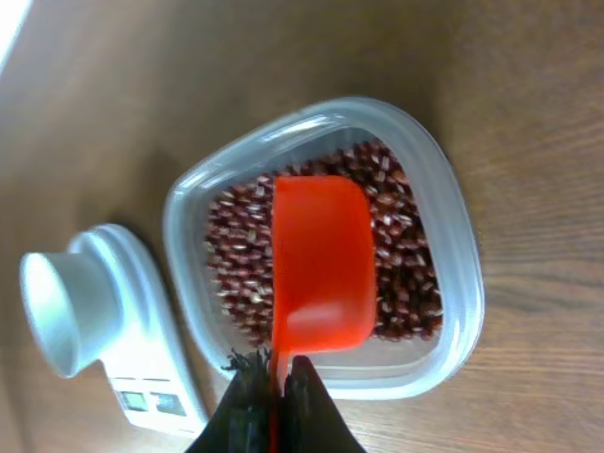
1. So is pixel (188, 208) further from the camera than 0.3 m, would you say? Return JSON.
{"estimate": false}
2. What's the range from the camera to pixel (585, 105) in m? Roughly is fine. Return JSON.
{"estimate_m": 0.16}
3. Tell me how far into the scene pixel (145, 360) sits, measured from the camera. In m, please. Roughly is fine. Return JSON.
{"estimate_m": 0.39}
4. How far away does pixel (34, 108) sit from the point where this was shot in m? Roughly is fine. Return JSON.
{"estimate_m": 0.52}
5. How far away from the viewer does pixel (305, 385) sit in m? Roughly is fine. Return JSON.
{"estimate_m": 0.08}
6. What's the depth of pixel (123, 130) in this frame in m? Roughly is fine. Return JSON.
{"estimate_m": 0.39}
